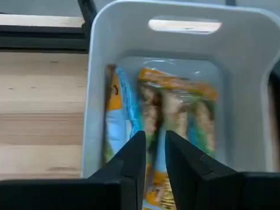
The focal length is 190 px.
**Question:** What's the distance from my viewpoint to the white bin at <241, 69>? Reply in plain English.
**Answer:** The white bin at <241, 69> appears at a camera distance of 7.0 in.

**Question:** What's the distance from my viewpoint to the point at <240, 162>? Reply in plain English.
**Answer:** The point at <240, 162> appears at a camera distance of 6.7 in.

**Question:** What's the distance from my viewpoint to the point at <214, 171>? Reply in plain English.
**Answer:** The point at <214, 171> appears at a camera distance of 2.4 in.

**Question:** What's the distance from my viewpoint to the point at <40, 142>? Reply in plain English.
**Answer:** The point at <40, 142> appears at a camera distance of 6.7 in.

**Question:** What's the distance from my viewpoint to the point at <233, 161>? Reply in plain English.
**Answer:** The point at <233, 161> appears at a camera distance of 7.0 in.

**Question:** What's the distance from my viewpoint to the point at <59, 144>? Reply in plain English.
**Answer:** The point at <59, 144> appears at a camera distance of 6.7 in.

